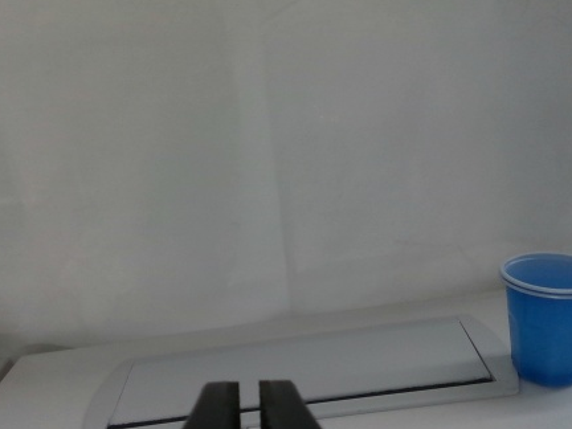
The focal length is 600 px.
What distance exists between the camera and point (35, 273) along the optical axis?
0.58 metres

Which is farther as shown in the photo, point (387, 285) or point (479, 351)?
point (387, 285)

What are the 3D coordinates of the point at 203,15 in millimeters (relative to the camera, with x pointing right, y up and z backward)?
(-68, 164, -490)

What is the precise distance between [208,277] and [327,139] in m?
0.18

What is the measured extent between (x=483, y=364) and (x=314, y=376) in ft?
0.44

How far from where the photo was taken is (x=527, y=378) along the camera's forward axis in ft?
1.49

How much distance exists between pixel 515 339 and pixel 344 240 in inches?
7.23

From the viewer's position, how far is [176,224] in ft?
1.84

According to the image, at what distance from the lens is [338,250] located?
23.05 inches

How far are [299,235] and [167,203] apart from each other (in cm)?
12.9

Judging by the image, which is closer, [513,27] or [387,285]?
[513,27]

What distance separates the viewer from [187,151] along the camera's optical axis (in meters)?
0.53

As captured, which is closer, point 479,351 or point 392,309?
point 479,351

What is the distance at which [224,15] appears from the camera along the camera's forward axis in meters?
0.49

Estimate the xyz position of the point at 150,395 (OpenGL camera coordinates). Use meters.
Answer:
(-0.114, -0.152, -0.504)

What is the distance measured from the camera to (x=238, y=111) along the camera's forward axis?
1.714ft

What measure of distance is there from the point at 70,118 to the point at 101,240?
4.71 inches

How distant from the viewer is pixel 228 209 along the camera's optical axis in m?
0.56

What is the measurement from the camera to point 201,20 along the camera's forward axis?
1.611 ft

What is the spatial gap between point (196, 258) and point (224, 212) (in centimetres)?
5.6

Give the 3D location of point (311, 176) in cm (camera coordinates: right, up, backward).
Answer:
(2.4, 3.5, -55.2)
